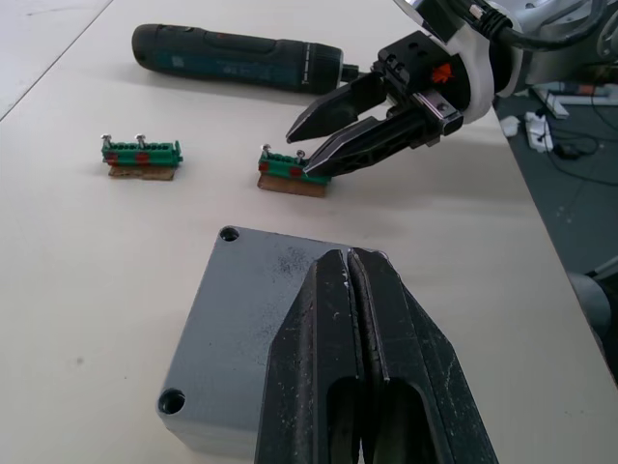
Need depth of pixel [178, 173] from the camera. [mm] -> 259
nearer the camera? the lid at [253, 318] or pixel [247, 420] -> pixel [247, 420]
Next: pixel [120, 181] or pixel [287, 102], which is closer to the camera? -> pixel [120, 181]
